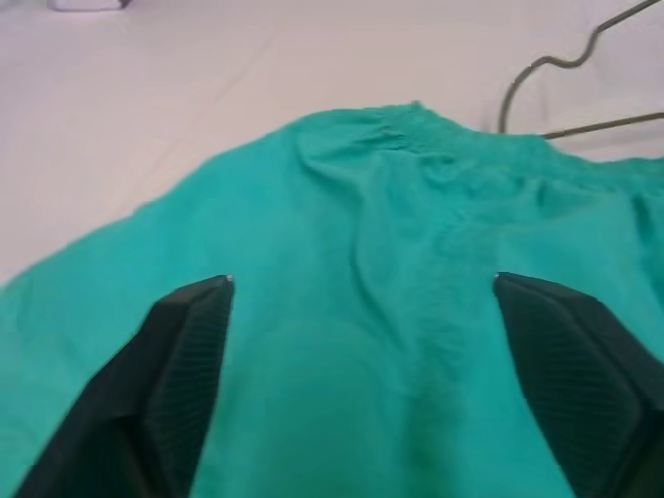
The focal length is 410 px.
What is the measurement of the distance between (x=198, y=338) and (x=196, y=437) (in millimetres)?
18

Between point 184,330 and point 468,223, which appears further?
point 468,223

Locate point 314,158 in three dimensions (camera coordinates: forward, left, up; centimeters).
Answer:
(27.3, 1.3, 6.1)

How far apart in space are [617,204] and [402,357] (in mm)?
150

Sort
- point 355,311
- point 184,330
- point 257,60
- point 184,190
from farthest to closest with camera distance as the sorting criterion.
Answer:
point 257,60, point 184,190, point 355,311, point 184,330

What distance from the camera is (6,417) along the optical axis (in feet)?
0.594

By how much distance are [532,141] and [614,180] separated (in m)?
0.052

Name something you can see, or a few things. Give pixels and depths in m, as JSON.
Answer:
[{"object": "cloth", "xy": [363, 312], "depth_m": 0.195}]

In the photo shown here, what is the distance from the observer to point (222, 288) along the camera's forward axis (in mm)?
92

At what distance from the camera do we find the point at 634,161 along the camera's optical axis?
0.253 m

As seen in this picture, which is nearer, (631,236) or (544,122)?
(631,236)

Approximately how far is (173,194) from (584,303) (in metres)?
0.252

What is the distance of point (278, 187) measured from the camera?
0.855 ft

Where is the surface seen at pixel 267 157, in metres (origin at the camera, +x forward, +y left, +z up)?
(0.285, 0.046, 0.065)

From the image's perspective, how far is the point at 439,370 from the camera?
0.559 feet

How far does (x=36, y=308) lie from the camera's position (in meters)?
0.221

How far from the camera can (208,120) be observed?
35.8cm

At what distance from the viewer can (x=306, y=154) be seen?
0.280 m
